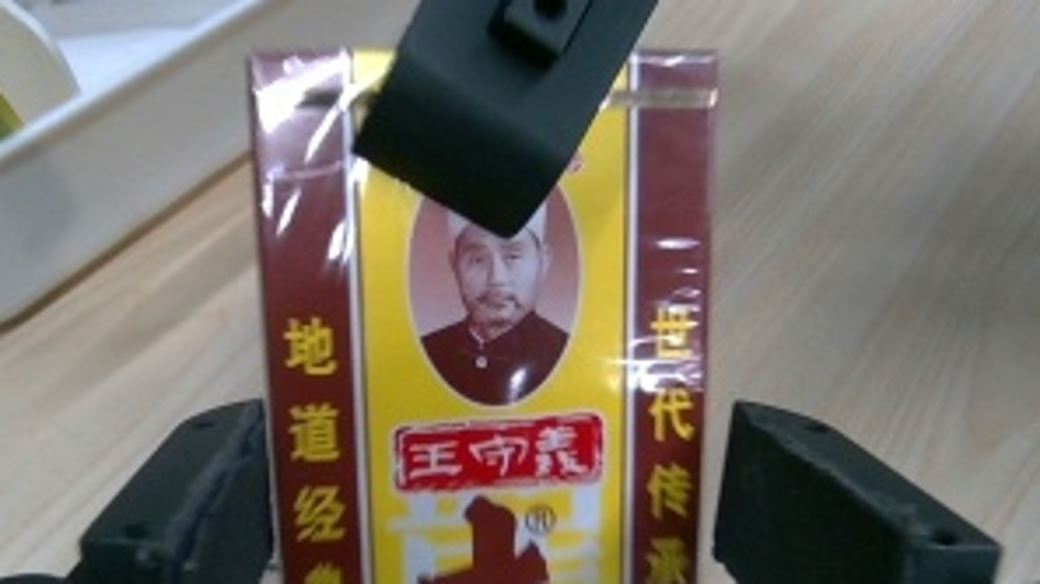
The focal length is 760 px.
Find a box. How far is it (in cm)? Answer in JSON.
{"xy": [484, 361], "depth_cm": 8.4}
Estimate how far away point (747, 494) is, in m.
0.086
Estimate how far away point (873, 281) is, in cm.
21.3
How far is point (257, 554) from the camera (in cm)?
8.1
